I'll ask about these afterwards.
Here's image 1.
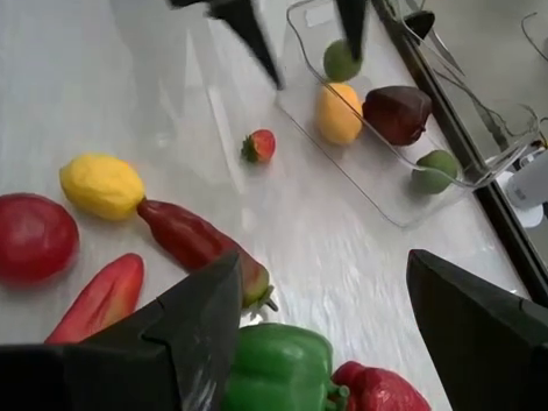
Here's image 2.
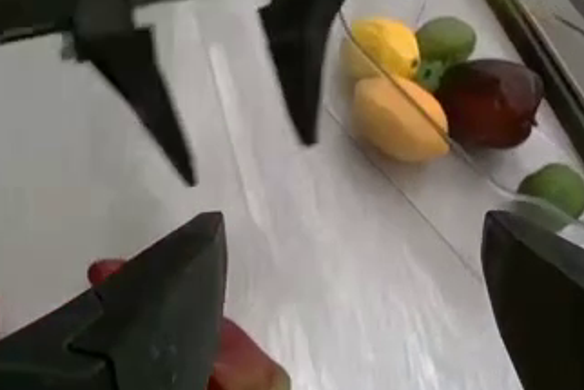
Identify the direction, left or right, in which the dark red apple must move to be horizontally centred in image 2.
left

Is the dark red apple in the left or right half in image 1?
left

